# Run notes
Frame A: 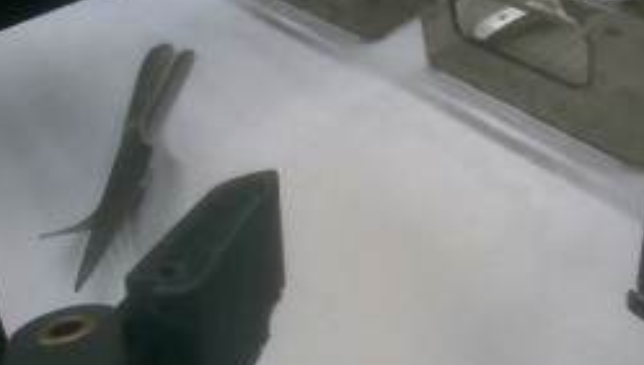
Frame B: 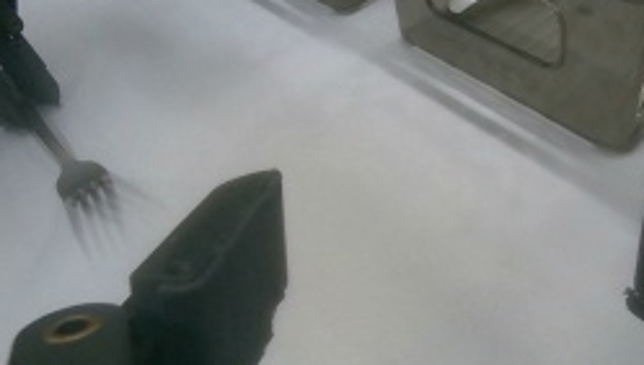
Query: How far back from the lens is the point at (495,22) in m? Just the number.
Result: 0.305
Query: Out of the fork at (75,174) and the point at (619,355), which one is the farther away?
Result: fork at (75,174)
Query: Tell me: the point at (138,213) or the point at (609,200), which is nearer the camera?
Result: point at (609,200)
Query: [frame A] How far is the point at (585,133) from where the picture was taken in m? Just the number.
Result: 0.245
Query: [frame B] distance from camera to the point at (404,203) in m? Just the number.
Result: 0.239
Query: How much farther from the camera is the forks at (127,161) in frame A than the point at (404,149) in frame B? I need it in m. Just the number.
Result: 0.062
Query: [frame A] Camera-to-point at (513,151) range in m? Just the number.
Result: 0.260
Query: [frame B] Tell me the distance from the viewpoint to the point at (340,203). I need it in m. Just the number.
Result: 0.248
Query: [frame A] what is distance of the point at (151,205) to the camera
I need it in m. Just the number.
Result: 0.298
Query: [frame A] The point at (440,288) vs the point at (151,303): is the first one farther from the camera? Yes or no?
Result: Yes
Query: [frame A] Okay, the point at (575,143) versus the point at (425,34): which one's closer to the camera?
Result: point at (575,143)
